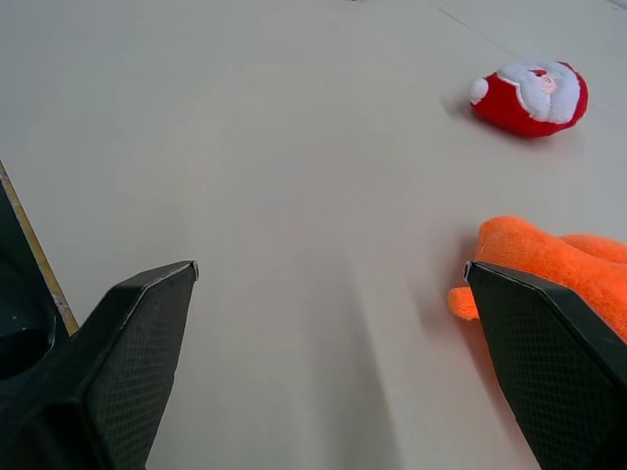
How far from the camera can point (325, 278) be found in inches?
6.68

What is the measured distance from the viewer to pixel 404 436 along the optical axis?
0.437ft

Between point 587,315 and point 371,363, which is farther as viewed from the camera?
point 371,363

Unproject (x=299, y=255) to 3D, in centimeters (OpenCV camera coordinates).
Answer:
(-0.4, 0.9, 17.5)

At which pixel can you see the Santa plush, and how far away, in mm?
[528, 94], 241 mm

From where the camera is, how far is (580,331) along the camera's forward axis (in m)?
0.062

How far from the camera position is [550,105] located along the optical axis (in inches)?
9.52

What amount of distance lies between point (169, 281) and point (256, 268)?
83 mm

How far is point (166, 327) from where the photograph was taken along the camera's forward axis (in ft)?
0.262

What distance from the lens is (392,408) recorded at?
139 mm

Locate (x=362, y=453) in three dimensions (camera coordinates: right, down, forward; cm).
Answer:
(1.8, 7.3, 12.8)

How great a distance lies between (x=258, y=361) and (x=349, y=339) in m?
0.037

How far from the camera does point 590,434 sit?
0.058 meters

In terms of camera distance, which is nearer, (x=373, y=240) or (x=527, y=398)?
(x=527, y=398)

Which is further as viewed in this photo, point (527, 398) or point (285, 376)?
point (285, 376)

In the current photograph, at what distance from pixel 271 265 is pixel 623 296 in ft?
0.443

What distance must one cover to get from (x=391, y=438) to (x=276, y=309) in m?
0.062

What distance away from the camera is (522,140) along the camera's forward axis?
0.269 metres

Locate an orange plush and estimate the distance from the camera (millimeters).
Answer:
(549,263), 153 millimeters
